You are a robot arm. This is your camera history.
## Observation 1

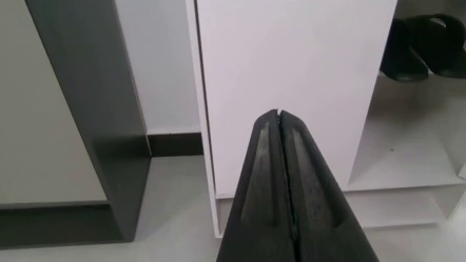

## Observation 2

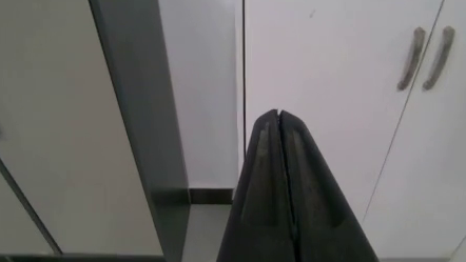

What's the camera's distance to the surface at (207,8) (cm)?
63.3 centimetres

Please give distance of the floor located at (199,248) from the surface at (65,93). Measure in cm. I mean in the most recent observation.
55.4 centimetres

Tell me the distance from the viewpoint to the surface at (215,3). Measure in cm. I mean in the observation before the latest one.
36.3 centimetres

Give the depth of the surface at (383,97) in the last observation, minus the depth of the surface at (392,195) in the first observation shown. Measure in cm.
-20.7 centimetres

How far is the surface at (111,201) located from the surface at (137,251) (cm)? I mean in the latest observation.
16.6 centimetres

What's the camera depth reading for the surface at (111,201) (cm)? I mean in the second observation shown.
61.3 centimetres

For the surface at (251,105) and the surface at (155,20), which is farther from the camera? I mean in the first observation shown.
the surface at (155,20)

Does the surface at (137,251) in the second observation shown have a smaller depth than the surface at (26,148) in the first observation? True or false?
false

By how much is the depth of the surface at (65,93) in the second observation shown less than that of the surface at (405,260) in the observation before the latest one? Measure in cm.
13.8 centimetres

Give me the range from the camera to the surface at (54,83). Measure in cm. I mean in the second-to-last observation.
42.4 centimetres

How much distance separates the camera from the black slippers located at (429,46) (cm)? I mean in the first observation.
51.5 centimetres

